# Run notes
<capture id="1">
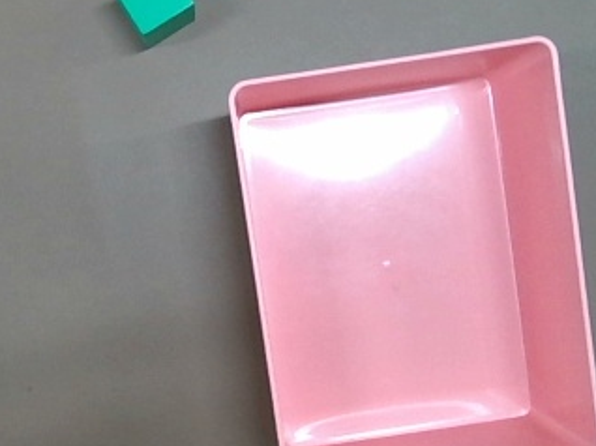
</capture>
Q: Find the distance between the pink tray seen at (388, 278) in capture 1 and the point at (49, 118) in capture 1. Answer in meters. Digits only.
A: 0.324
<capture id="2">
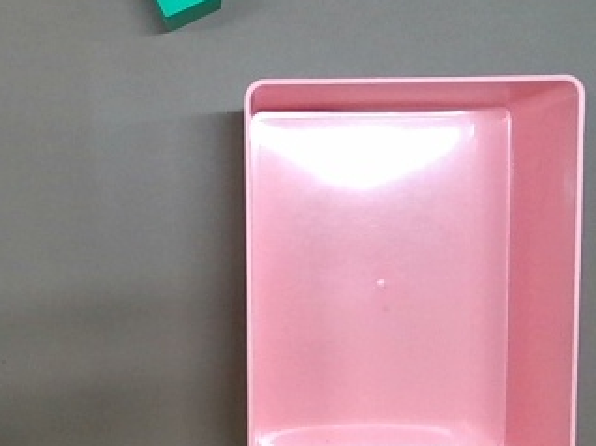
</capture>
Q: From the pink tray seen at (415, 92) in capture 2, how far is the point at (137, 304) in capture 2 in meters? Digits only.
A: 0.282
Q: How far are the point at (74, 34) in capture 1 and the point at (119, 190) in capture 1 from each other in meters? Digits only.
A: 0.139
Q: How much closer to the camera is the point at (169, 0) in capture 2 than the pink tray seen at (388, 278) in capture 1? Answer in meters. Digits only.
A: 0.088
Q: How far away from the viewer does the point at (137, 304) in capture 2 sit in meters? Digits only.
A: 0.608
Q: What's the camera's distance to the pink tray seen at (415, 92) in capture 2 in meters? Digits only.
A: 0.567
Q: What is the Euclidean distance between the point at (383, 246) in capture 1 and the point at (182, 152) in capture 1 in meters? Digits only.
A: 0.191
